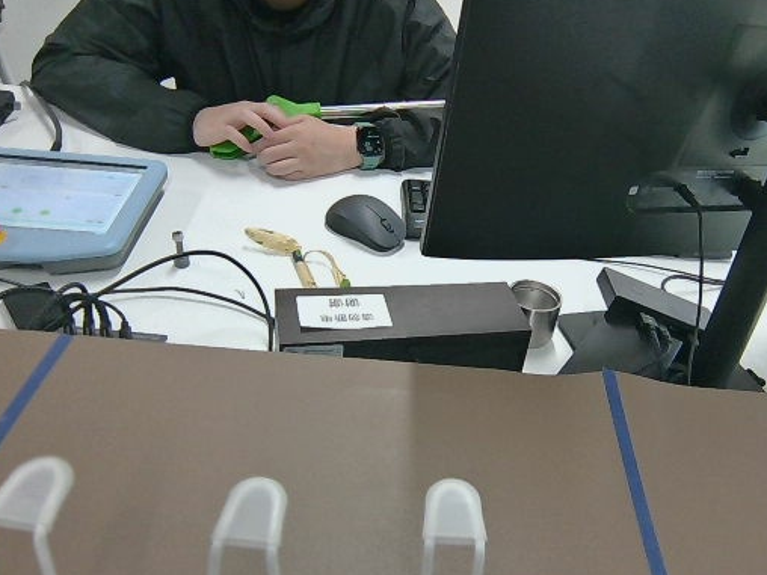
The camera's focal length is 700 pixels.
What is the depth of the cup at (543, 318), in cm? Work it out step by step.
Physical size ≈ 6.5 cm
Endpoints: (532, 281), (550, 341)
Size in the image = √((550 − 532)² + (341 − 281)²) = 63 px
Depth = focal length × physical size / size in the image = 700 × 6.5 / 63 = 72.2 cm
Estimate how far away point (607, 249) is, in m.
0.64
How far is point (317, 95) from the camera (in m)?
1.08
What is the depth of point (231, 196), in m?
0.89
